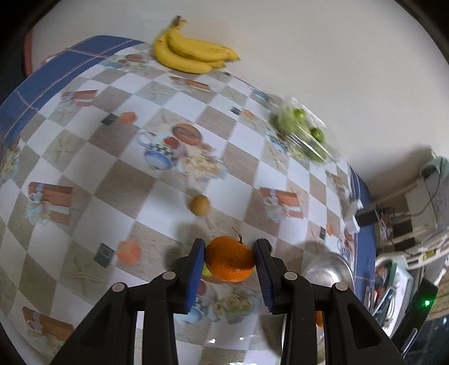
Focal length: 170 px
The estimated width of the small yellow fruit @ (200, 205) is 2.6cm.
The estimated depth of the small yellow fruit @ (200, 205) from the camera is 21.0cm.
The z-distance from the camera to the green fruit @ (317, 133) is 40.5cm.
